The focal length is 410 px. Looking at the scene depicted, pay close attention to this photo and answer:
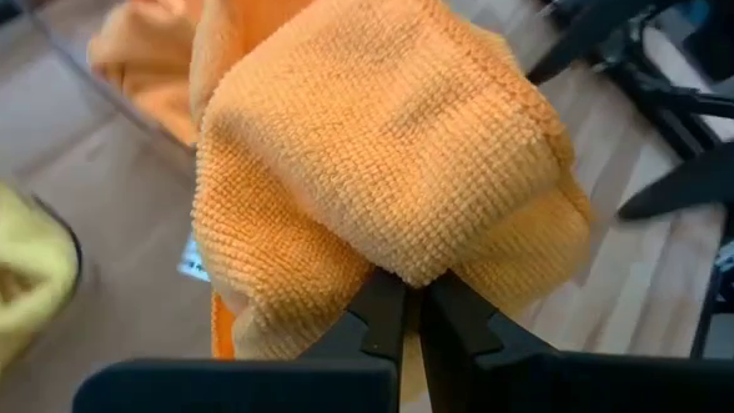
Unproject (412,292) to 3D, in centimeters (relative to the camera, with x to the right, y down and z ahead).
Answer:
(1.0, 1.9, 9.0)

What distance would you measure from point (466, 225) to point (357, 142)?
0.03 meters

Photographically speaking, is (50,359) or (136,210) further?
(136,210)

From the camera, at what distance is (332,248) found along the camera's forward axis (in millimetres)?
104

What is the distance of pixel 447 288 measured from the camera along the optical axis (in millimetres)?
85

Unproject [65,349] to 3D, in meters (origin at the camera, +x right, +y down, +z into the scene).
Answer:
(-0.199, 0.095, 0.266)

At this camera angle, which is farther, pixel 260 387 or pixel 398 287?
pixel 398 287

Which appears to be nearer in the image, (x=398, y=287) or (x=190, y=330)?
(x=398, y=287)

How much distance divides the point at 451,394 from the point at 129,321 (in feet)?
0.93

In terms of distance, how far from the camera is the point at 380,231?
0.09 meters

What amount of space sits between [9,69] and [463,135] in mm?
354

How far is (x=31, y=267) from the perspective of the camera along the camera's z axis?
186 millimetres

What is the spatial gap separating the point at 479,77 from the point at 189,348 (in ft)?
0.94

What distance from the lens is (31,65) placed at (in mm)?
299

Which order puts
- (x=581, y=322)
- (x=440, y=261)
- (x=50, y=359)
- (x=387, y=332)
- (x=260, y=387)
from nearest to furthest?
(x=260, y=387) < (x=387, y=332) < (x=440, y=261) < (x=50, y=359) < (x=581, y=322)

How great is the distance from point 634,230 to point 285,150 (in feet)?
1.83

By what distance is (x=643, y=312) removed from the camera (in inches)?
19.08

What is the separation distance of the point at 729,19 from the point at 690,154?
1.836ft

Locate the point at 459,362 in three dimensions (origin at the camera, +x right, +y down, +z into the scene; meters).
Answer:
(0.015, 0.025, 0.064)

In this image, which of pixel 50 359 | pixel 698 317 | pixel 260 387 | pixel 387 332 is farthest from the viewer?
pixel 698 317

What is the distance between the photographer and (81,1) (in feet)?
1.06

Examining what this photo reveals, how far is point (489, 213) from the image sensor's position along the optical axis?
8.8cm

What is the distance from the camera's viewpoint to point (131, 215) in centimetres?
30.0
